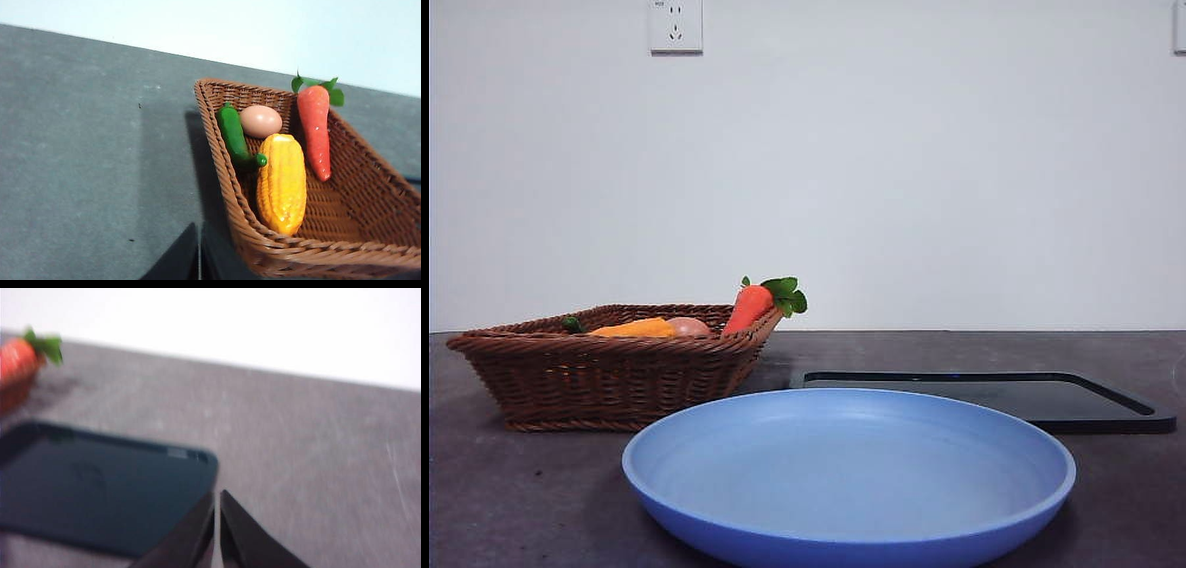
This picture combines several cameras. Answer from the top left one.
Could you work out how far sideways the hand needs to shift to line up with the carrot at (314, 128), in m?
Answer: 0.146 m to the right
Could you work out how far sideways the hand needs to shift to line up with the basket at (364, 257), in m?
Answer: 0.111 m to the right
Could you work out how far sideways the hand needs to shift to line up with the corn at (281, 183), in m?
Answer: 0.072 m to the right
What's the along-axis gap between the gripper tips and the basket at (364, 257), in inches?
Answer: 3.0 in
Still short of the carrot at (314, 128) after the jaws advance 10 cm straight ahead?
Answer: yes
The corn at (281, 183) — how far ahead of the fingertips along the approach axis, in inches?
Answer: 6.0 in
